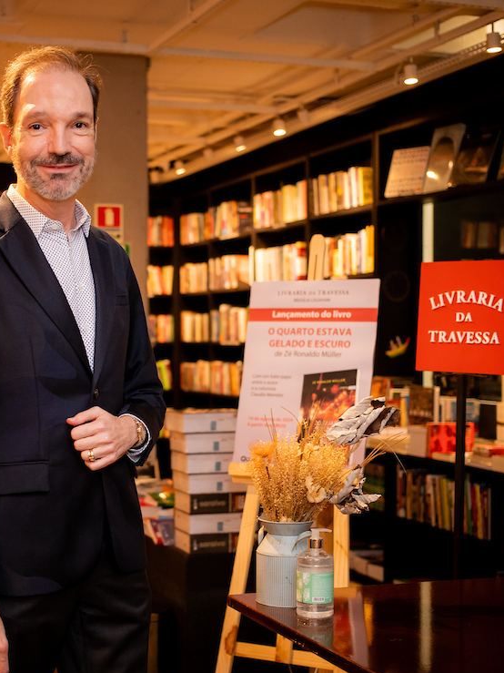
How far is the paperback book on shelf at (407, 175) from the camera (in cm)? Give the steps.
Opposite edges: (429, 146), (385, 196)
True size ≈ 38.9 cm
Size in the image = √((429 − 385)² + (196 − 146)²) = 67 px
Focal length ≈ 860 px
Distance = focal length × true size / size in the image = 860 × 38.9 / 67 = 499.3 cm
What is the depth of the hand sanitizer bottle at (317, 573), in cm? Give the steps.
Opposite edges: (315, 529), (315, 618)
True size ≈ 16.5 cm
Size in the image = 618 − 529 = 89 px
Distance = focal length × true size / size in the image = 860 × 16.5 / 89 = 159.4 cm
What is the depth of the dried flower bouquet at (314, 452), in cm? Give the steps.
Opposite edges: (265, 520), (398, 411)
True size ≈ 35.1 cm
Size in the image = √((398 − 265)² + (520 − 411)²) = 172 px
Distance = focal length × true size / size in the image = 860 × 35.1 / 172 = 175.5 cm
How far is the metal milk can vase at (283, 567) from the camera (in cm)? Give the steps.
Opposite edges: (286, 522), (278, 607)
True size ≈ 16.6 cm
Size in the image = √((286 − 278)² + (607 − 522)²) = 85 px
Distance = focal length × true size / size in the image = 860 × 16.6 / 85 = 168.0 cm
